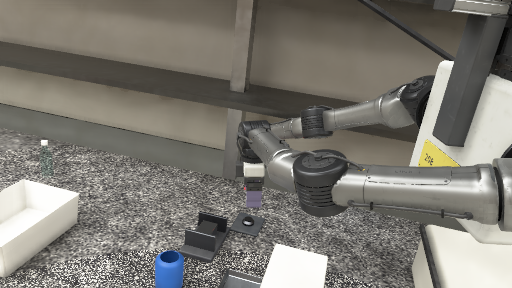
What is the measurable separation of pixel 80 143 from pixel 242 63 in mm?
1594

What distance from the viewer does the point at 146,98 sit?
8.135ft

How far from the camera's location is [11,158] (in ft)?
6.361

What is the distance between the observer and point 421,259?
4.390 ft

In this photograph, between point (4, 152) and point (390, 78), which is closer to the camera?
point (390, 78)

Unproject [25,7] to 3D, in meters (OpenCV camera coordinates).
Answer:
(-1.293, -0.766, 2.136)

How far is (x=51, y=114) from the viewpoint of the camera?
106.50 inches

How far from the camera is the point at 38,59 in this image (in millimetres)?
1934

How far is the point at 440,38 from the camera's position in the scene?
1.660m

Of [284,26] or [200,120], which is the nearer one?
[284,26]

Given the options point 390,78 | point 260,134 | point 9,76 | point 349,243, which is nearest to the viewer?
point 260,134

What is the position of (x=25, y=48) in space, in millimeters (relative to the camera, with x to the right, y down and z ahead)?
(-1297, -538, 2143)

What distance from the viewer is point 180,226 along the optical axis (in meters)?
1.563

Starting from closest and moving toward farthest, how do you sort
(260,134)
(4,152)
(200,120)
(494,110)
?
1. (494,110)
2. (260,134)
3. (4,152)
4. (200,120)

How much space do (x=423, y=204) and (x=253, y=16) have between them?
4.247 feet

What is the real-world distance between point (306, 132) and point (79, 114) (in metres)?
2.008

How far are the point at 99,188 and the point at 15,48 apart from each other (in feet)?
3.339

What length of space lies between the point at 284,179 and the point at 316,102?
3.526 ft

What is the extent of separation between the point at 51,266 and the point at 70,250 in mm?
91

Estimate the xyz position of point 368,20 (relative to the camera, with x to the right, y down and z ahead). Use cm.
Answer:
(50.5, -55.4, 170.9)

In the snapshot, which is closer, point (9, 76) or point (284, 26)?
point (284, 26)

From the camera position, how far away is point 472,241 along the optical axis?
1299 mm

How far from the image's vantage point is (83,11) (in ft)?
6.735
